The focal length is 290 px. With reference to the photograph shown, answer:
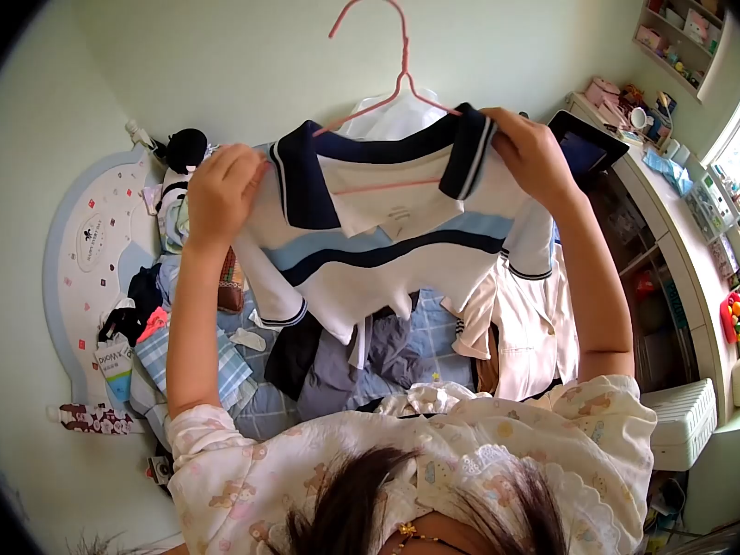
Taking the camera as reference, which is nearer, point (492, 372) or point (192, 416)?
point (192, 416)

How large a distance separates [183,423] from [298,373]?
703mm

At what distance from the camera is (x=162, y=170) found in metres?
1.253

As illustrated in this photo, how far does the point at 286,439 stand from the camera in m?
0.278

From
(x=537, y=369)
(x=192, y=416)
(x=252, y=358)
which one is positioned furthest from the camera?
(x=252, y=358)

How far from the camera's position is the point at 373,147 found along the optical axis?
32.4 centimetres

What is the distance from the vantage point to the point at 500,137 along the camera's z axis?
0.801 ft

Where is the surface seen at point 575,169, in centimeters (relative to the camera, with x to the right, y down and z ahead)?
(134.9, -72.5, 142.3)

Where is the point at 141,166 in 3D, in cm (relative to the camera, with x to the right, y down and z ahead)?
(-134.6, -64.6, 117.2)

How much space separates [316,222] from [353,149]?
106 mm

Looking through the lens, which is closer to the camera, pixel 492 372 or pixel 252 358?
pixel 492 372

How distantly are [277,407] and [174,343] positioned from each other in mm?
764

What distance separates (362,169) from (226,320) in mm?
1062

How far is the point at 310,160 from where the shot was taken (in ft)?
0.814

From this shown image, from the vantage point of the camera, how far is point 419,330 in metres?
1.009

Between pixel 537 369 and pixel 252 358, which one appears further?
pixel 252 358

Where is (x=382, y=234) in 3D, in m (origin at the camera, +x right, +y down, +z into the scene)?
(0.017, -0.059, 0.392)

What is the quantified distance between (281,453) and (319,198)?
0.274m

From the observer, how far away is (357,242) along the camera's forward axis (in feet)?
1.336

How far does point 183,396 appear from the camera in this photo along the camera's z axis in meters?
0.266

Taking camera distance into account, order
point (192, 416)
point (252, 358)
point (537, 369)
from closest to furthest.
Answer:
point (192, 416)
point (537, 369)
point (252, 358)

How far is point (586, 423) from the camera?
0.618 ft

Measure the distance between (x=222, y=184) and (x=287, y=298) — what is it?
9.87 inches
